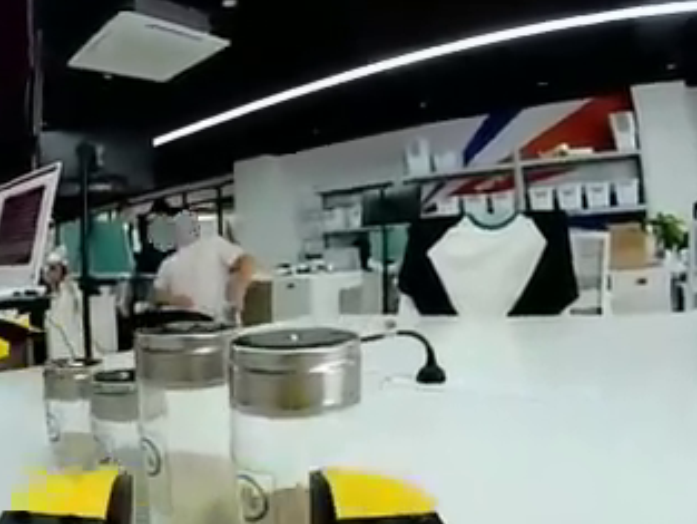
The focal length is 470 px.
Guess how far the point at column 591, row 34 is from the lens.
Depth: 4.0 m.

quick q: the silver lid near column 297, row 377 under 0.1 m from the cam? Answer yes or no.
No.

Say whether the point at column 286, row 154 is located less than 7.4 m from the camera that shot this. Answer yes or no.
Yes.

Quick one: depth of the point at column 134, row 152?
2.2 m or so.

